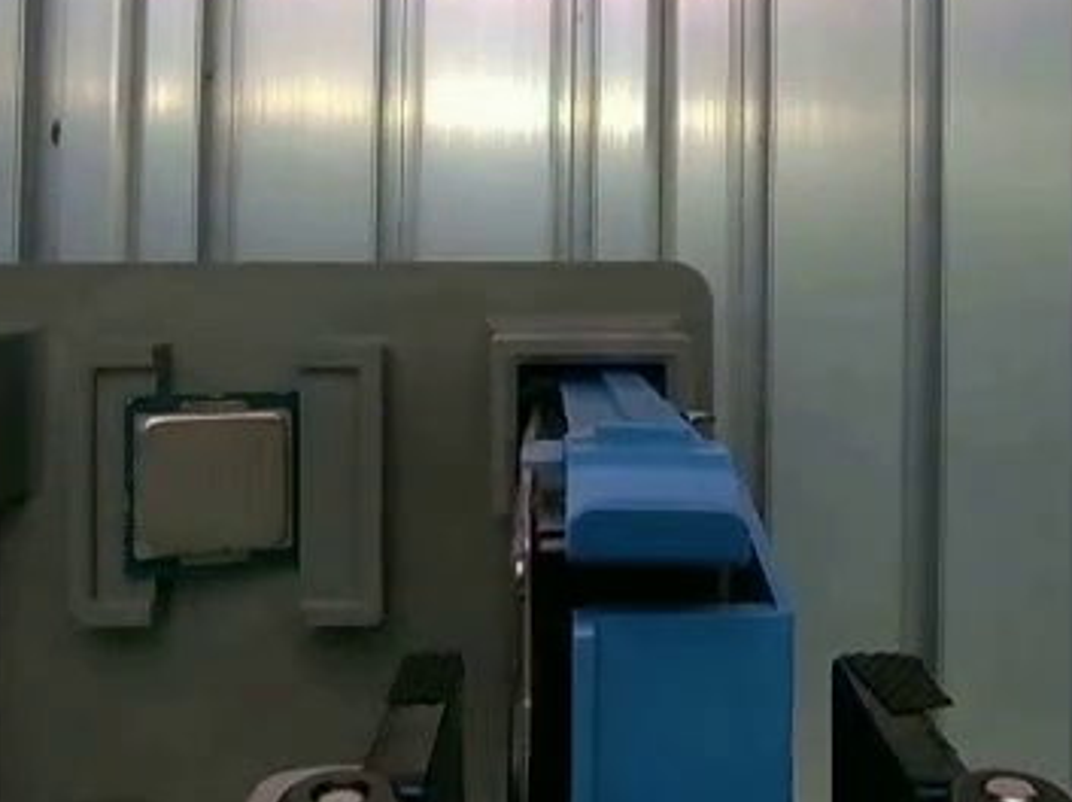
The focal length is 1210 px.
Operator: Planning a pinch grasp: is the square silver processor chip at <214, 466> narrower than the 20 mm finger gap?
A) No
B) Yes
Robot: A
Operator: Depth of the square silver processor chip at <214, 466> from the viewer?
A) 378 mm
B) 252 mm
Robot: B
